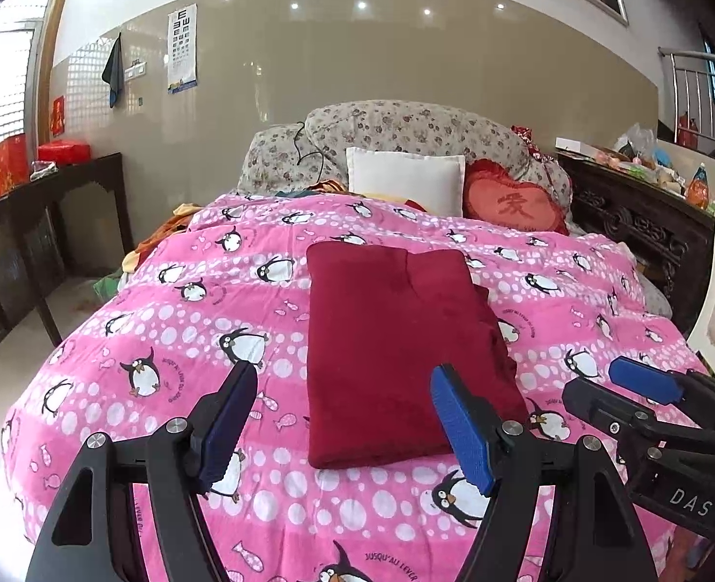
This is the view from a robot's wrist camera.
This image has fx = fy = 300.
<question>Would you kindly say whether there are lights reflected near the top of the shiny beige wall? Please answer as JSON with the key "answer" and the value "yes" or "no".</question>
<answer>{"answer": "yes"}</answer>
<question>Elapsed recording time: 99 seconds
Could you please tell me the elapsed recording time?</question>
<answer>99 seconds</answer>
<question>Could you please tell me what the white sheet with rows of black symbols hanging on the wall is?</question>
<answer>An eye chart</answer>
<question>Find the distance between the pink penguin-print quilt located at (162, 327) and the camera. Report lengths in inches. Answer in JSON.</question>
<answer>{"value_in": 11.0}</answer>
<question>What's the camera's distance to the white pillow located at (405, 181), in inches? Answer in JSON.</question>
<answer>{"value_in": 35.3}</answer>
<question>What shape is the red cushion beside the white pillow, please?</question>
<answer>Heart-shaped</answer>
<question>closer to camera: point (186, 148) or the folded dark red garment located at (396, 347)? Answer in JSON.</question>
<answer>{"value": "folded dark red garment located at (396, 347)"}</answer>
